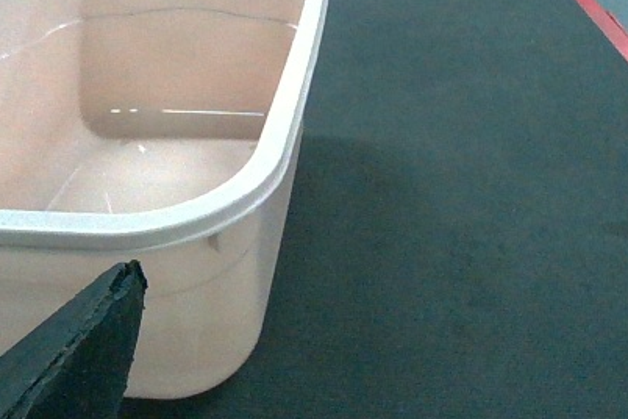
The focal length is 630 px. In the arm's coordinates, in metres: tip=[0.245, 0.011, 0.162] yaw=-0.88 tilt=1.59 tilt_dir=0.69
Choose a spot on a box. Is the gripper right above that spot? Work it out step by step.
Box: at (75, 202)
Spot straight below the gripper: below the picture
Offset right in the picture ≈ -0.204 m
Offset up in the picture ≈ 0.307 m
Picture right, in the arm's axes = (cos(yaw), sin(yaw)) = (cos(-0.88), sin(-0.88)) = (0.637, -0.771)
Picture up, in the arm's axes = (-sin(yaw), cos(yaw)) = (0.771, 0.637)
Move = offset right · picture right + offset up · picture up = -0.204 · (0.637, -0.771) + 0.307 · (0.771, 0.637) = (0.107, 0.353) m
New position = tip + move = (0.245, 0.011) + (0.107, 0.353) = (0.352, 0.364) m
Distance to move = √(0.107² + 0.353²) = 0.369 m
Lined up (within 0.02 m)? 0.369 ≥ 0.02, so no
